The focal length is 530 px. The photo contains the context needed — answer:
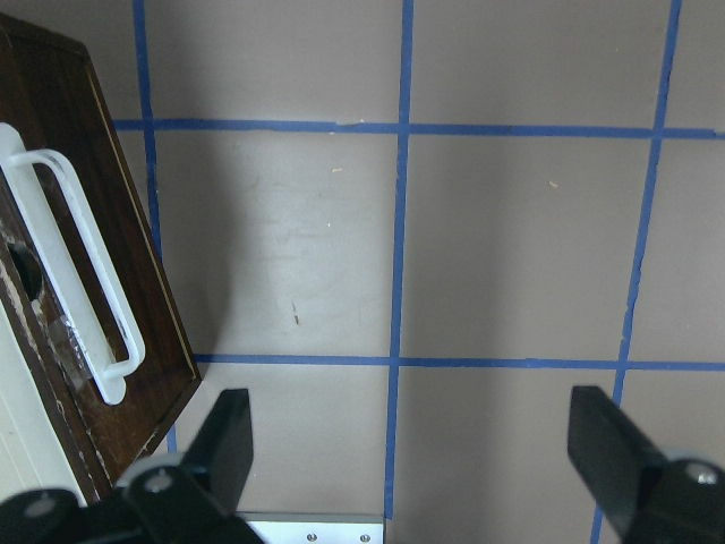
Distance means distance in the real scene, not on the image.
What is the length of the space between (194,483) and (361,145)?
0.42 m

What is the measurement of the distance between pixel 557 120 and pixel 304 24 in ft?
0.80

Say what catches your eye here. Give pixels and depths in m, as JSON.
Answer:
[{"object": "handle", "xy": [101, 263], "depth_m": 0.354}]

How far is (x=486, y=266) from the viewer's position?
524 mm

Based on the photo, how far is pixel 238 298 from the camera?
0.53m

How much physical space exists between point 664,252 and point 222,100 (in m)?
0.45

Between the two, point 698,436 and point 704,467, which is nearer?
point 704,467

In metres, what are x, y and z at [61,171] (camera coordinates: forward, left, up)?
(0.335, 0.196, 0.063)

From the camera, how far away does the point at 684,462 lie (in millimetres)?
105

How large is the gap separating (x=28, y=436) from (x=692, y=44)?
59.4 centimetres

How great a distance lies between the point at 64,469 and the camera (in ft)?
1.10

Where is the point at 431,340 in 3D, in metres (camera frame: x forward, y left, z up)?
(0.544, -0.061, -0.072)

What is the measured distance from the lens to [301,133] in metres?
0.49

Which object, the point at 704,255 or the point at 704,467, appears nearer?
the point at 704,467

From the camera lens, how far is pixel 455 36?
469 mm

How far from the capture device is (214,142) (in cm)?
49.3

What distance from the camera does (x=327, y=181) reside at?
502 millimetres
